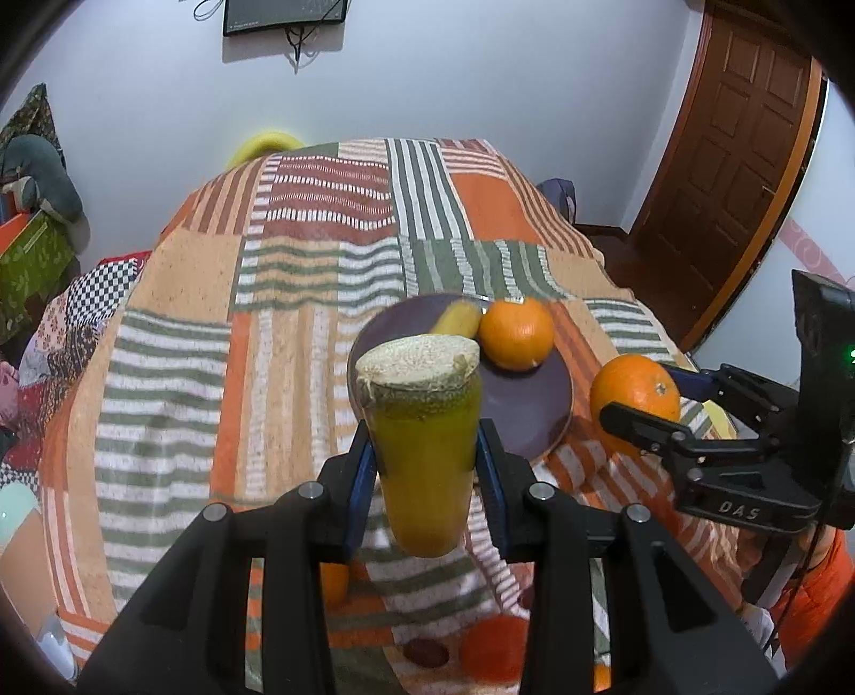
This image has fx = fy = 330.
Input: Width of the orange @ x=514, y=334 greater than 80 mm?
1. No
2. Yes
Output: 1
Input: If you stretched a string from the orange @ x=514, y=334 straight to the purple plate @ x=529, y=406, how long would it be?
1. 96 mm
2. 61 mm
Output: 2
